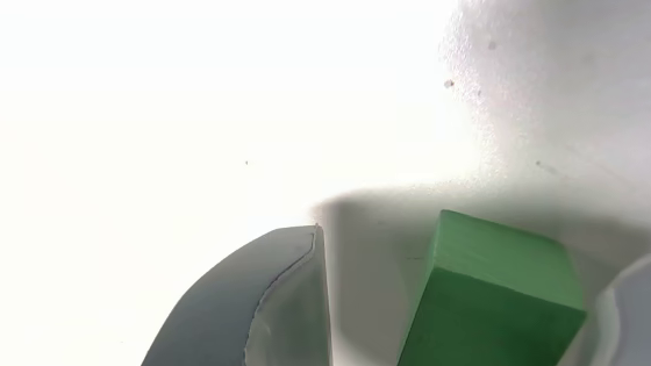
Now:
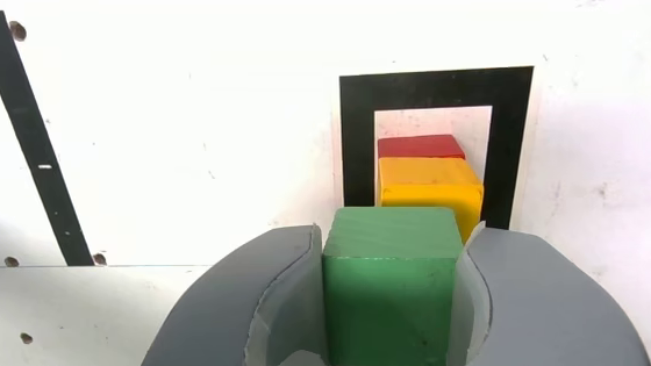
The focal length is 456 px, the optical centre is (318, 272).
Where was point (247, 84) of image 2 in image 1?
out of view
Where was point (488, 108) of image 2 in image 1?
out of view
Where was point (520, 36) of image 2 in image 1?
out of view
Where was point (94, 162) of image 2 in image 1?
out of view
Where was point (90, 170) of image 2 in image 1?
out of view
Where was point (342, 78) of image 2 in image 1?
out of view
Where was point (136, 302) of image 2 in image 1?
out of view
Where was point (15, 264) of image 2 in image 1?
out of view
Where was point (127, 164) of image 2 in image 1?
out of view
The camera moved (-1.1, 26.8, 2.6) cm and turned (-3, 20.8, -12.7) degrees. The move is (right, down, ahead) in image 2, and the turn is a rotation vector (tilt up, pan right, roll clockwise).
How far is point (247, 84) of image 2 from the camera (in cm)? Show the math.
Same point in image 1: out of view, so can't triangulate
Depth by eye ≈ 24.0 cm
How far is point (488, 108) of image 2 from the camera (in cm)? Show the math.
Same point in image 1: out of view, so can't triangulate
Depth by eye ≈ 23.6 cm
